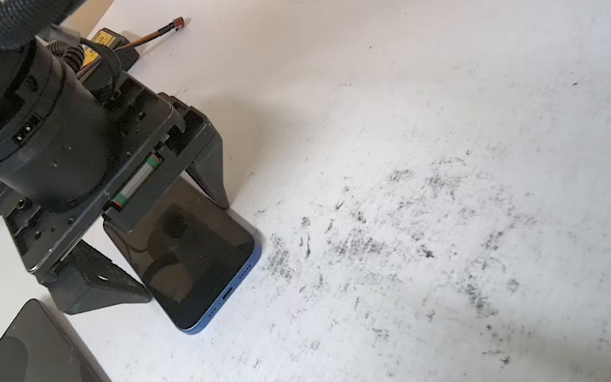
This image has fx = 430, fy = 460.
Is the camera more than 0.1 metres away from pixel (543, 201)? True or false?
True
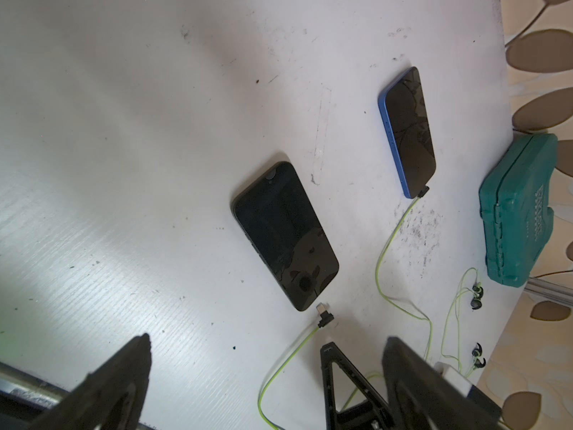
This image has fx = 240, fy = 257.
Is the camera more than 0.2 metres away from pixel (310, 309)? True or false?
True
